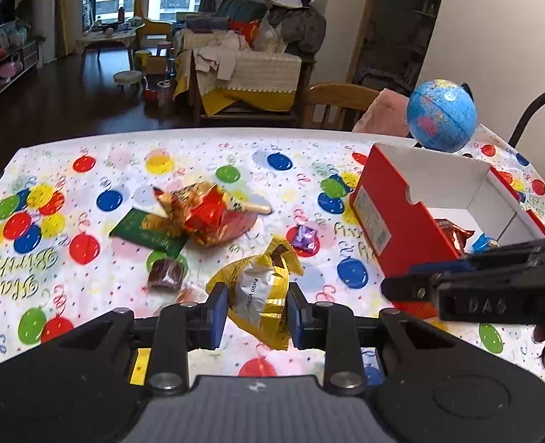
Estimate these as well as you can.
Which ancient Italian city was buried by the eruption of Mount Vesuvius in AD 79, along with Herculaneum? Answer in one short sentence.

The city was Pompeii.

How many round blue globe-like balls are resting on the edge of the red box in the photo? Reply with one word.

One

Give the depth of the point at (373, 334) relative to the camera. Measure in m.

around 0.09 m

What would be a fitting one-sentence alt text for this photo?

A black gripper reaches over a table scattered with small items, with a red box at the right.

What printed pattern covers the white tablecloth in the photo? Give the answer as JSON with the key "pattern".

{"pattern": "colourful balloons"}

